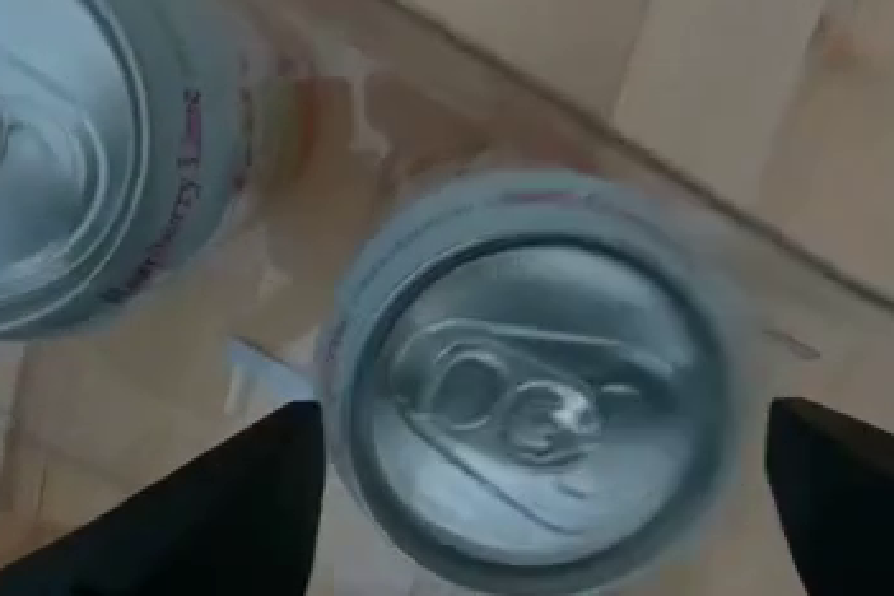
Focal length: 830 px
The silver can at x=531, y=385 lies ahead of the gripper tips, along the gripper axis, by 9 mm.
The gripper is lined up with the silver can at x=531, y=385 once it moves 0 mm left and 4 mm up.
